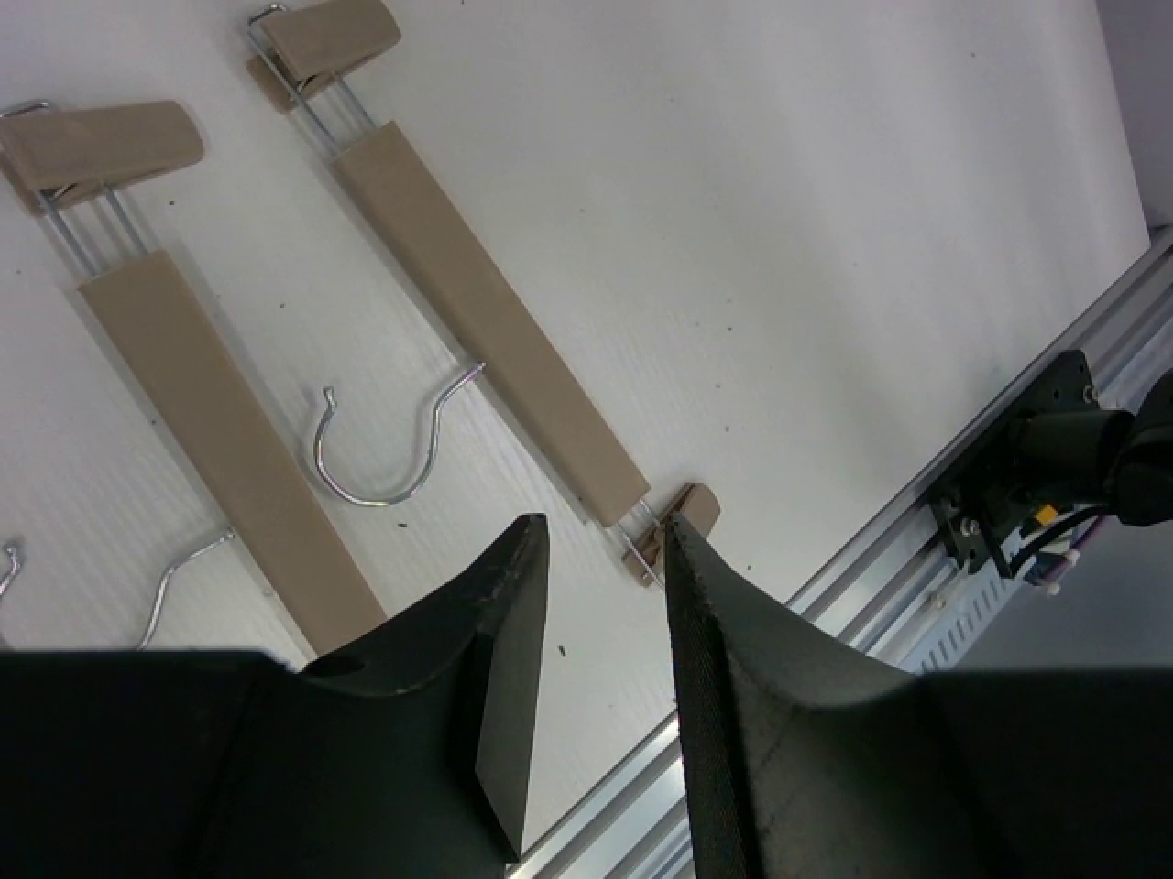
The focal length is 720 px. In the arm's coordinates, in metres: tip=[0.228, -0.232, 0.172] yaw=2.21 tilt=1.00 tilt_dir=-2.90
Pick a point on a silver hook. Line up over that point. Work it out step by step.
Silver hook: pixel (327, 392)
Going straight down, the gripper lands at: (402, 494)
Gap right in the picture ≈ -0.029 m
Gap up in the picture ≈ 0.039 m
Picture right, in the arm's axes = (cos(yaw), sin(yaw)) = (cos(2.21), sin(2.21)) = (-0.597, 0.803)
Picture up, in the arm's axes = (-sin(yaw), cos(yaw)) = (-0.803, -0.597)
Move = gap right · picture right + gap up · picture up = -0.029 · (-0.597, 0.803) + 0.039 · (-0.803, -0.597) = (-0.014, -0.047) m
Goal = tip + move = (0.228, -0.232) + (-0.014, -0.047) = (0.214, -0.279) m
Length of the move = √((-0.014)² + (-0.047)²) = 0.049 m
Lined up before moving (within 0.02 m)? 0.049 ≥ 0.02, so no
